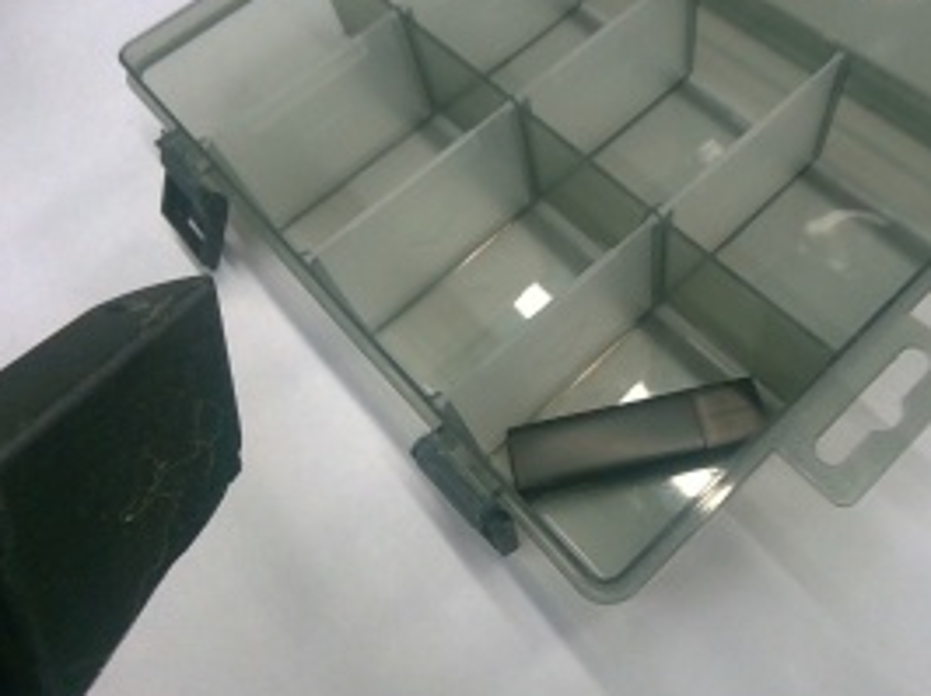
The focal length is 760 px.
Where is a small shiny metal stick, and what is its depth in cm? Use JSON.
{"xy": [638, 428], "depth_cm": 17.8}
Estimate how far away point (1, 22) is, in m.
0.285
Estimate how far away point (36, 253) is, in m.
0.232
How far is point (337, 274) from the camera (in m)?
0.179
